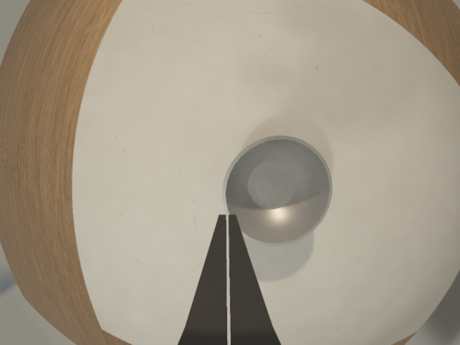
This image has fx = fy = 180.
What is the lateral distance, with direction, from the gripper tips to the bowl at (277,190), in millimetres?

50 mm right

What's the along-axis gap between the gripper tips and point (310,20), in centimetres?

Approx. 15.0 cm

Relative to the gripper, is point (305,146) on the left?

No

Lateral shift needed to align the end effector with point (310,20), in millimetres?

101 mm right

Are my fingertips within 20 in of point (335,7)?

Yes

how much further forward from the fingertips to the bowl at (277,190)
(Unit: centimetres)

Approx. 9.2 cm

